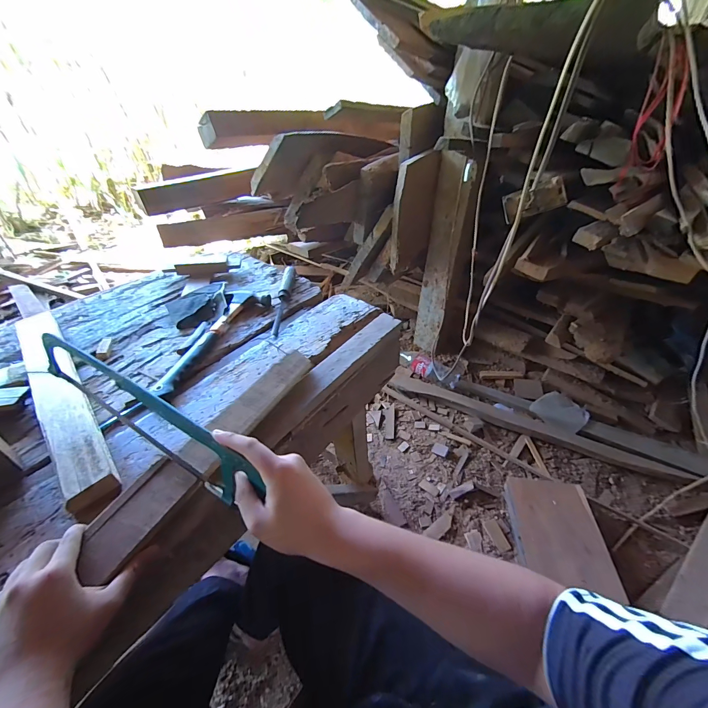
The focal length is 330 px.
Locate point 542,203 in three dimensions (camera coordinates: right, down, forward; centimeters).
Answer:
(36.2, -28.9, 64.1)

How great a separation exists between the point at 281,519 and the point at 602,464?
4.516ft

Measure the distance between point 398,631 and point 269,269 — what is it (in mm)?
800

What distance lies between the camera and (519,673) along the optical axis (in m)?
0.30

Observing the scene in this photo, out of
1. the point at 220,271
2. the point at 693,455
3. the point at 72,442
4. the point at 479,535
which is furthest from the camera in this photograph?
the point at 693,455

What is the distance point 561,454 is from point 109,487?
1408mm

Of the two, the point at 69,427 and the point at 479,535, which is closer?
the point at 69,427

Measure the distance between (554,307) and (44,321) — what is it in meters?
1.69

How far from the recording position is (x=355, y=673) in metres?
0.39

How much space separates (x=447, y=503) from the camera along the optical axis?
1.13 metres

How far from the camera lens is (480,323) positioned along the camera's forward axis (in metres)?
1.62

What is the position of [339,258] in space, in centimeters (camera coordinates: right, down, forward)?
(-11.5, -73.5, 255.6)

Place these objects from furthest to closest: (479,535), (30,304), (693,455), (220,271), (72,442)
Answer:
(30,304) > (693,455) > (479,535) > (220,271) > (72,442)

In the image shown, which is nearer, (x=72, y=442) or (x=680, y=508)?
(x=72, y=442)

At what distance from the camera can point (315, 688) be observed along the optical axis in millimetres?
418

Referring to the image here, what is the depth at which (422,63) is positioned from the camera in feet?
3.22

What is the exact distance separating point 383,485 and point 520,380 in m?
0.80

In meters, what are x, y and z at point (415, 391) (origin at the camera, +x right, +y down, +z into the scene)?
(0.274, 0.165, 1.476)

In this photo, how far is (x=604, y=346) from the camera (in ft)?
4.00

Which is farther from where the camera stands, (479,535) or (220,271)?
(479,535)

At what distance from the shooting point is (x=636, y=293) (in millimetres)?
1280

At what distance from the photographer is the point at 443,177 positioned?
3.871 feet

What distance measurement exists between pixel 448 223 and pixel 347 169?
1.389 feet
